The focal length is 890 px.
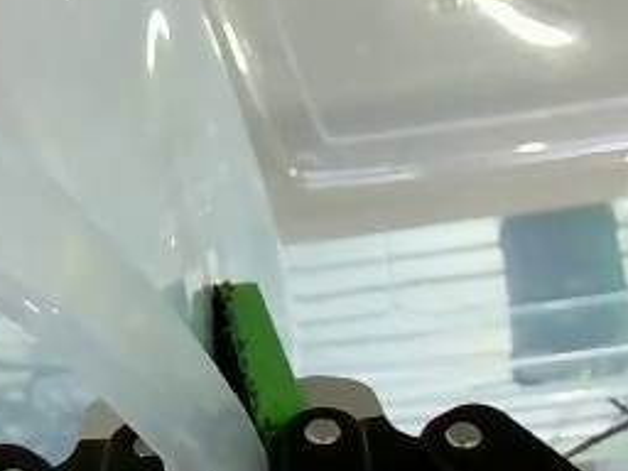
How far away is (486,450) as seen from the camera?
0.11 metres

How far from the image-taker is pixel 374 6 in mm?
308

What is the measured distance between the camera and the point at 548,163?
1.176 feet

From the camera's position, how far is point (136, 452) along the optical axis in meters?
0.11

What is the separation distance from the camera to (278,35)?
1.050 feet

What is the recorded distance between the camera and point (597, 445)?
0.81m

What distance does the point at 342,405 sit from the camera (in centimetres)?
12.1
